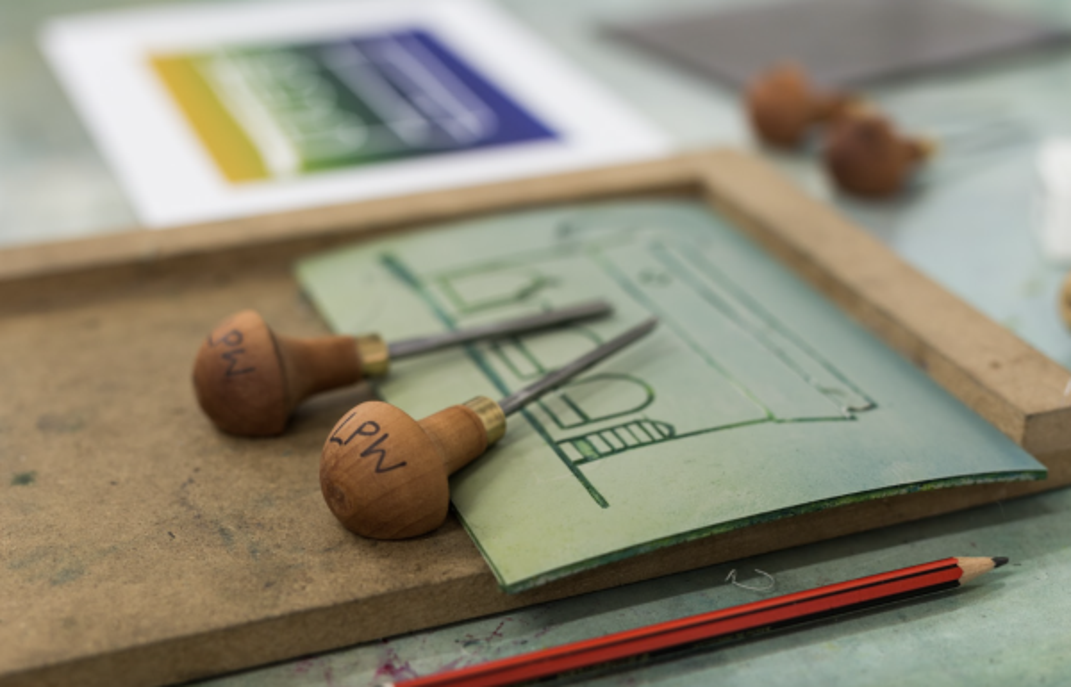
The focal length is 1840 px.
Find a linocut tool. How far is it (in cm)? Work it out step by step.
Location: (315, 366)
Opposite edges: (193, 384), (611, 309)
Size in the image = sqrt((611 - 193)^2 + (384 - 309)^2) = 425 px
True size: about 10.8 cm
Depth = focal length * true size / size in the image = 1840 * 10.8 / 425 = 46.8 cm
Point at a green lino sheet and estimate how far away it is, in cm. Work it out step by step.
Location: (657, 400)
Opposite edges: (298, 277), (1043, 470)
Size in the image = sqrt((1043 - 298)^2 + (470 - 277)^2) = 770 px
True size: about 20.2 cm
Depth = focal length * true size / size in the image = 1840 * 20.2 / 770 = 48.3 cm
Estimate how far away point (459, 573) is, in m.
0.428
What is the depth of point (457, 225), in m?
0.580
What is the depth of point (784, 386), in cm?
48.5
